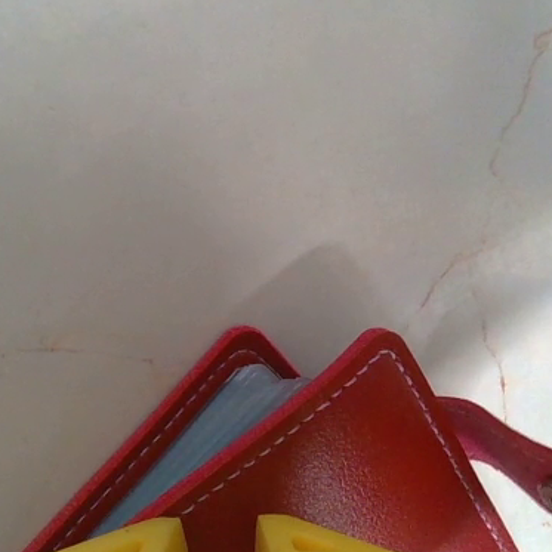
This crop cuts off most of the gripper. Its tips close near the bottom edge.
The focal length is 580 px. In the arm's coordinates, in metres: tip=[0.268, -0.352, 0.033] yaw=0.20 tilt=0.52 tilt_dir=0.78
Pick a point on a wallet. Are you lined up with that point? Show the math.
Wallet: at (351, 450)
Where the gripper would land: (216, 544)
Gap right in the picture ~ 0.023 m
Gap up in the picture ~ 0.014 m
Picture right, in the arm's axes = (cos(yaw), sin(yaw)) = (cos(0.20), sin(0.20)) = (0.980, 0.199)
Picture up, in the arm's axes = (-sin(yaw), cos(yaw)) = (-0.199, 0.980)
Move = gap right * picture right + gap up * picture up = 0.023 * (0.980, 0.199) + 0.014 * (-0.199, 0.980) = (0.020, 0.018) m
New position = tip + move = (0.268, -0.352) + (0.020, 0.018) = (0.288, -0.334) m
Length of the move = sqrt(0.020**2 + 0.018**2) = 0.027 m
Lined up (within 0.02 m)? 0.027 >= 0.02, so no
